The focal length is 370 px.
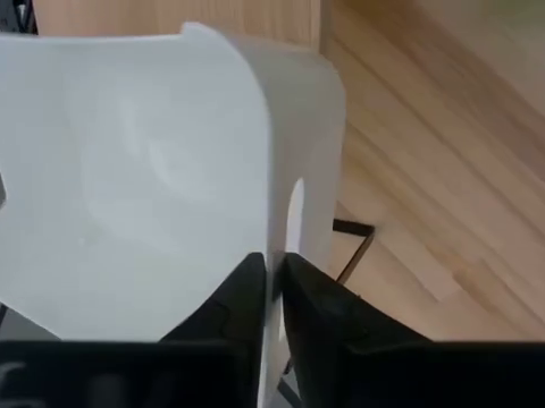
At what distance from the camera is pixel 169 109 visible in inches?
7.32

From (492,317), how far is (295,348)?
0.266 m

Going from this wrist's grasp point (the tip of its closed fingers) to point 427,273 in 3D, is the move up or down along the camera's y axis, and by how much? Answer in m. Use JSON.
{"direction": "down", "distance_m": 0.037}

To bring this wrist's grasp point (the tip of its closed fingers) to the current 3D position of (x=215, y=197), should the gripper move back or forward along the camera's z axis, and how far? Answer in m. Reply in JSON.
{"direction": "forward", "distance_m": 0.088}

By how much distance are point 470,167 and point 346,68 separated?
11.6 cm

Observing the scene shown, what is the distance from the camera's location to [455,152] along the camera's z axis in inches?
10.71

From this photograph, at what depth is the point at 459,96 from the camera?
10.29 inches

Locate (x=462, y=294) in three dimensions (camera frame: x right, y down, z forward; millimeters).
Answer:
(149, 71, 298)

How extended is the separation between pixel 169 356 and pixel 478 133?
0.281 m

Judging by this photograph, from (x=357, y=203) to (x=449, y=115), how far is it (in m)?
0.095

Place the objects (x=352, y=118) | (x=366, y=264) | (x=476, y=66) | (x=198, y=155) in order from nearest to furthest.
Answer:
1. (x=198, y=155)
2. (x=476, y=66)
3. (x=352, y=118)
4. (x=366, y=264)

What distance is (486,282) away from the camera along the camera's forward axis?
0.944ft

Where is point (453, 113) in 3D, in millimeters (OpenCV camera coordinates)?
(126, -63, 266)

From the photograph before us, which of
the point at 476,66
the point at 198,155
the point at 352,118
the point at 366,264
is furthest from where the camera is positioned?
the point at 366,264

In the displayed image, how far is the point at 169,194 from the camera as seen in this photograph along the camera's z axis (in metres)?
0.209

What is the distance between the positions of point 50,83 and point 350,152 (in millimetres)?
218

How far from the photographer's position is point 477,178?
27.0cm

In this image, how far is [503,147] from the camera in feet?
0.848

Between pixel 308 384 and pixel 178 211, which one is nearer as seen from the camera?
pixel 308 384

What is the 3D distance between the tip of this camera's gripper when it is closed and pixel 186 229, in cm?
11.4

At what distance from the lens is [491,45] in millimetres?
245

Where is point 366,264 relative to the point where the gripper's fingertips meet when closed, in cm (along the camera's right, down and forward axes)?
(7.9, 3.3, 21.8)

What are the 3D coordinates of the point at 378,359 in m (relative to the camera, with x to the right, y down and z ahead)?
(0.014, 0.022, 0.051)

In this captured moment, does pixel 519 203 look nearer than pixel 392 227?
Yes

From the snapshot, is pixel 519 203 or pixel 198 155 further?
pixel 519 203

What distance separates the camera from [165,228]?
0.707 ft

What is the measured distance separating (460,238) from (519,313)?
6.9cm
